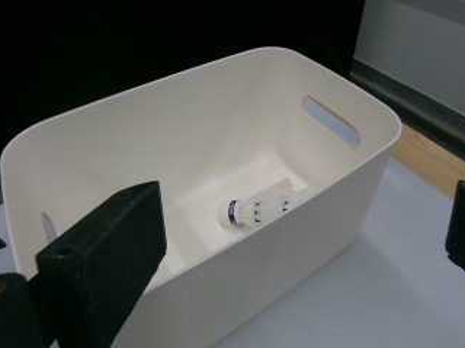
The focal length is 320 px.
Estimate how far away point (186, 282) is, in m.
0.164
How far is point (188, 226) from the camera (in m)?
0.339
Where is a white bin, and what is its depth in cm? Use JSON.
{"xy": [214, 132], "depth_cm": 34.9}
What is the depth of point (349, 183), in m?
0.214
